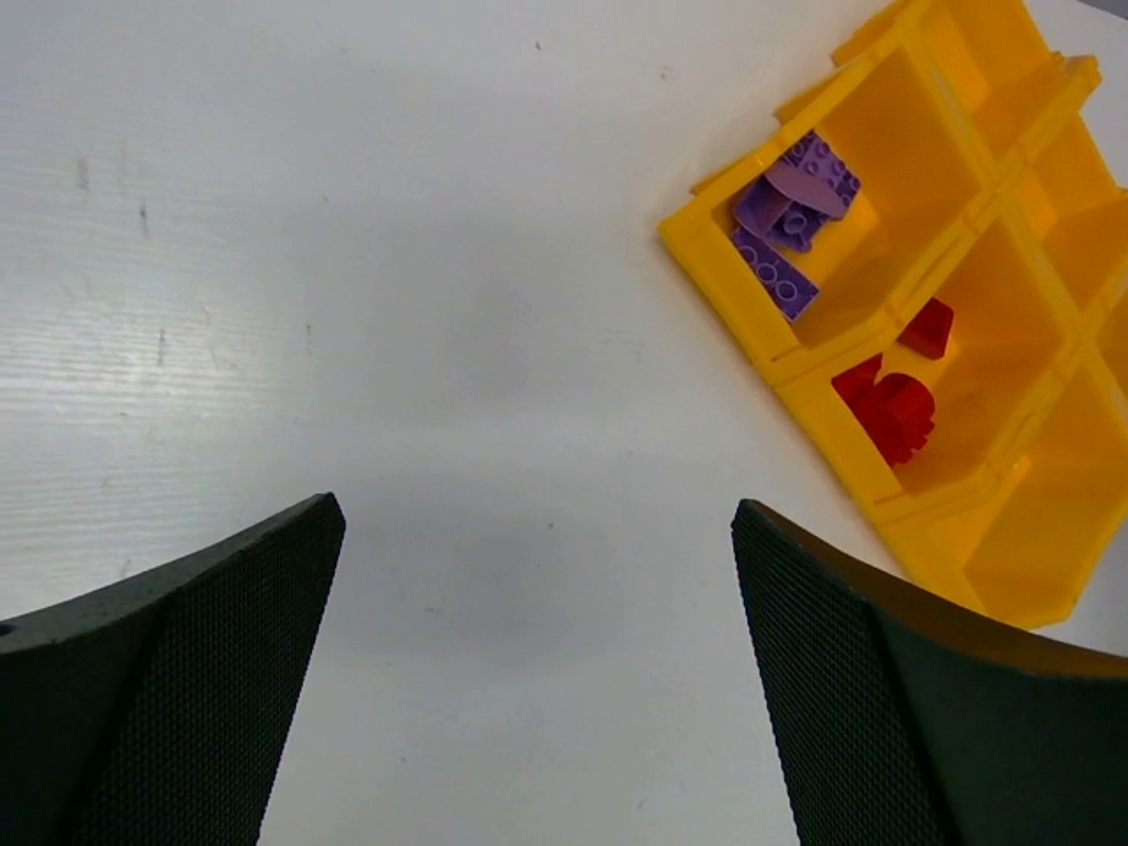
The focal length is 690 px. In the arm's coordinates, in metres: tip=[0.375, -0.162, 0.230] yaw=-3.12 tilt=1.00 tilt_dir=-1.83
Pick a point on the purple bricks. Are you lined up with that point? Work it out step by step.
Purple bricks: pixel (794, 212)
Spot straight below the gripper: (381, 485)
Offset right in the image: about 0.227 m
Offset up in the image: about 0.163 m
Image right, in the arm's axes = (cos(yaw), sin(yaw)) = (cos(-3.12), sin(-3.12)) = (-1.000, -0.022)
Image up, in the arm's axes = (-sin(yaw), cos(yaw)) = (0.022, -1.000)
Move = offset right * image right + offset up * image up = 0.227 * (-1.000, -0.022) + 0.163 * (0.022, -1.000) = (-0.223, -0.168) m
Target = tip + move = (0.375, -0.162) + (-0.223, -0.168) = (0.152, -0.330) m
Distance to move = sqrt((-0.223)^2 + (-0.168)^2) = 0.279 m
Lined up (within 0.02 m)? 0.279 >= 0.02, so no
